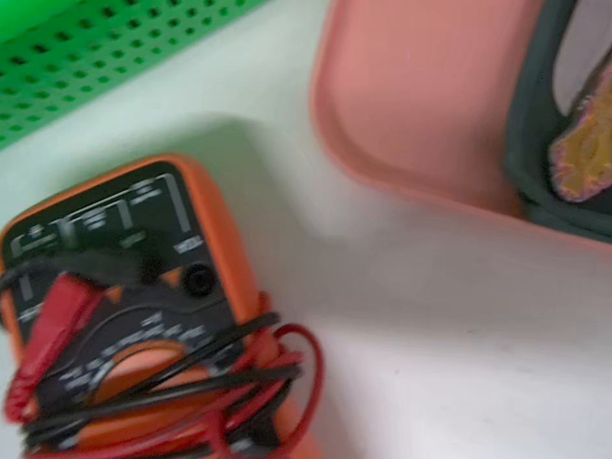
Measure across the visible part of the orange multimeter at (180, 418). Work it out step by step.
Real size ≈ 7.9 cm
Endpoints: (26, 456), (288, 392)
Size in the image = √((288 − 26)² + (456 − 392)²) = 270 px
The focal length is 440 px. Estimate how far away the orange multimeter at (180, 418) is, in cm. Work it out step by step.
Distance = focal length × real size / size in the image = 440 × 7.9 / 270 = 12.9 cm
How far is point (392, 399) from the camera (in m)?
0.17
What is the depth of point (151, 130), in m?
0.18
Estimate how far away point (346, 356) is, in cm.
17.5
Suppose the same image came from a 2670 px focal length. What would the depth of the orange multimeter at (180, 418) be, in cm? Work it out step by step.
Distance = focal length × real size / size in the image = 2670 × 7.9 / 270 = 78.1 cm
